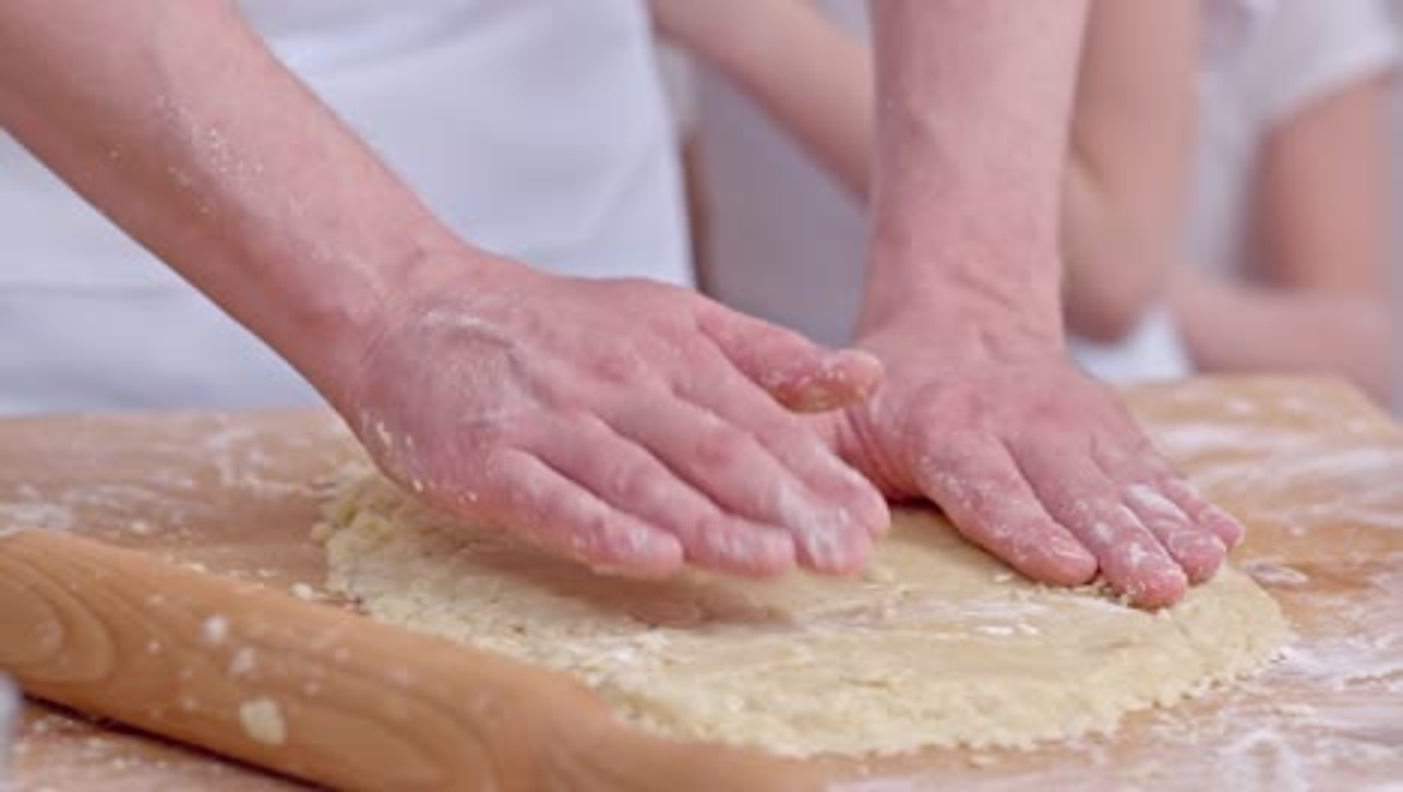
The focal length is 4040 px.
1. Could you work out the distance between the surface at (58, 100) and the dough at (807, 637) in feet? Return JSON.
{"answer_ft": 1.0}
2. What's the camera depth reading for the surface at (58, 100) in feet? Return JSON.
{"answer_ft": 4.5}
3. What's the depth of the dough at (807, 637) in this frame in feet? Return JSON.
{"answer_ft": 4.2}
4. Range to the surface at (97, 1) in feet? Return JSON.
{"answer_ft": 4.5}
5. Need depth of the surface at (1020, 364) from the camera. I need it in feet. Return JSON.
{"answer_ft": 4.8}
